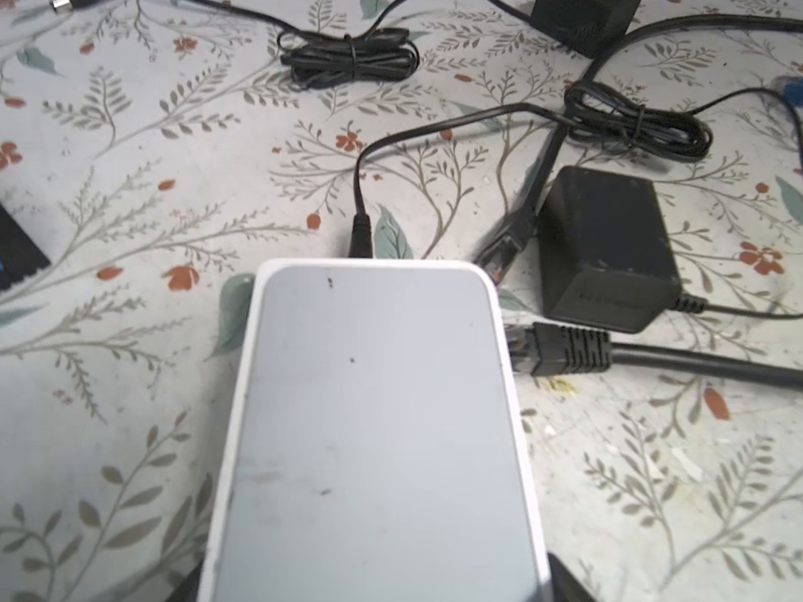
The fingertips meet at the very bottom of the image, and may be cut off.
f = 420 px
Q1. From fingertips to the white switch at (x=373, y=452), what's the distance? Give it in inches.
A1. approx 1.1 in

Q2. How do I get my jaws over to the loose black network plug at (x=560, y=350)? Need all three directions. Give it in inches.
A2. Estimate: 2.3 in to the right, 1.1 in up and 2.0 in forward.

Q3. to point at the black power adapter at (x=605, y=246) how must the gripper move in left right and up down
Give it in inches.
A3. Roughly 2.9 in to the right and 2.1 in up.

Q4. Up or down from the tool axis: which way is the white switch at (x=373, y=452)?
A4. In the gripper's frame, the vertical direction toward the white switch at (x=373, y=452) is up.

